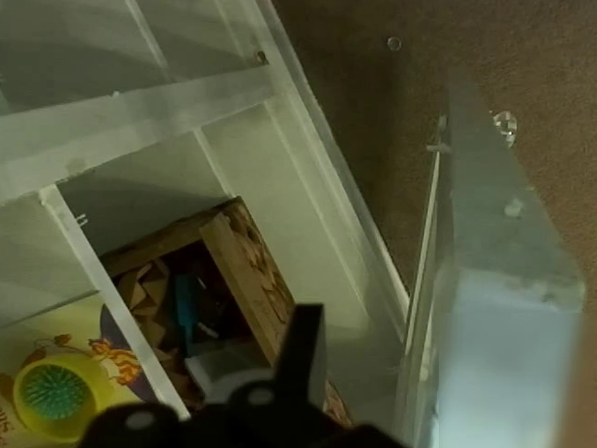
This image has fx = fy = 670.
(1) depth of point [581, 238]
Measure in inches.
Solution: 40.0 in.
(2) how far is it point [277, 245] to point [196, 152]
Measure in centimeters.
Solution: 32.0 cm.
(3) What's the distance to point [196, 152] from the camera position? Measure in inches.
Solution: 27.8 in.
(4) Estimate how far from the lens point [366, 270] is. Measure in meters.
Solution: 1.010 m.
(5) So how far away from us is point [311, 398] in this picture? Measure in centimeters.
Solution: 12.7 cm.
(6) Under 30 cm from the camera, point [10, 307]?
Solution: No.
